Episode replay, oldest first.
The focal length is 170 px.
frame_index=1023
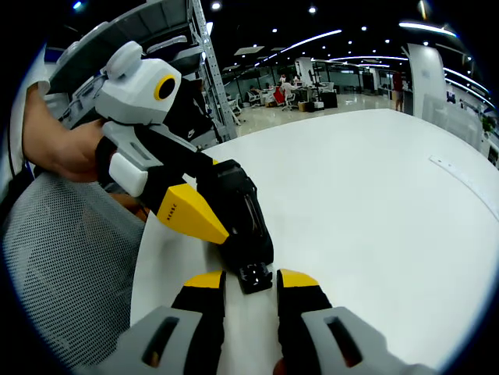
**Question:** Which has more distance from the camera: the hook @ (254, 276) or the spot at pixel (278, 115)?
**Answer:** spot at pixel (278, 115)

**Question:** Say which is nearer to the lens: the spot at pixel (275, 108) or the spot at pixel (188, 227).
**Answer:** spot at pixel (188, 227)

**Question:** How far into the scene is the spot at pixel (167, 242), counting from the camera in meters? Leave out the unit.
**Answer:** 0.197

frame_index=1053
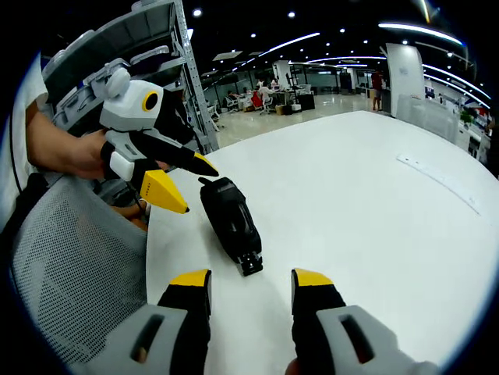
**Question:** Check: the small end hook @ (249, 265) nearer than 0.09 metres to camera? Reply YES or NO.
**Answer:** NO

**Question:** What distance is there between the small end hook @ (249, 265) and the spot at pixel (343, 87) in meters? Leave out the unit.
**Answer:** 7.274

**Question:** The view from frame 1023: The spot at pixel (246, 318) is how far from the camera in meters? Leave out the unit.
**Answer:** 0.106

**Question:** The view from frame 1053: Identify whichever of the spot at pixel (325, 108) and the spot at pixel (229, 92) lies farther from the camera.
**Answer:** spot at pixel (229, 92)

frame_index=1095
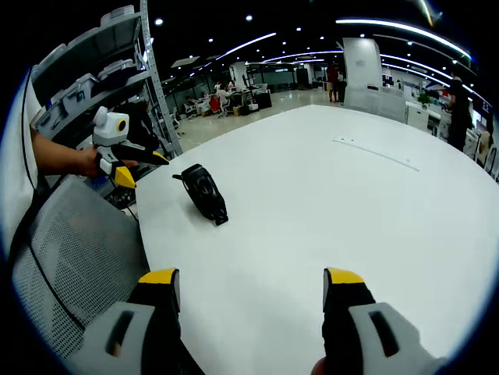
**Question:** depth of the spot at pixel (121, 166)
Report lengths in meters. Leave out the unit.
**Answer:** 0.212

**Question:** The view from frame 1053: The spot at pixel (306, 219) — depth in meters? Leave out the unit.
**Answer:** 0.225

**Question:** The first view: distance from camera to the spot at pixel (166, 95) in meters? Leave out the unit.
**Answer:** 0.127

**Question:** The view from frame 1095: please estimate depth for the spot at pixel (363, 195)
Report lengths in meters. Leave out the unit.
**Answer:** 0.258

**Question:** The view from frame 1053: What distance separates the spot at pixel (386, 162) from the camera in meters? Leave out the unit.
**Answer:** 0.291

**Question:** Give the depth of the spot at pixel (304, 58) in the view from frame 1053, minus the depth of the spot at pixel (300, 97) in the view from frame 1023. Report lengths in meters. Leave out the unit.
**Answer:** 0.634

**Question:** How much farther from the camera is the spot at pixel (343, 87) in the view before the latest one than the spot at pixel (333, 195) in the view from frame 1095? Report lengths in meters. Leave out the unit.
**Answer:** 4.550

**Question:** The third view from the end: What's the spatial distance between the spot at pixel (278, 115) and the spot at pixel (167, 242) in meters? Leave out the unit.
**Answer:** 4.316

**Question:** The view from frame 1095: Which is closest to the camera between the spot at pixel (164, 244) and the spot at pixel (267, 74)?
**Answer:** spot at pixel (164, 244)

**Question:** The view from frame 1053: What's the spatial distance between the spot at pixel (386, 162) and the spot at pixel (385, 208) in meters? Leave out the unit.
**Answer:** 0.171

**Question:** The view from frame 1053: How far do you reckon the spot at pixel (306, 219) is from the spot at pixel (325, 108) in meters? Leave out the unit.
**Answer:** 4.829

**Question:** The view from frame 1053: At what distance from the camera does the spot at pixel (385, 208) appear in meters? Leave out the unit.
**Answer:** 0.197

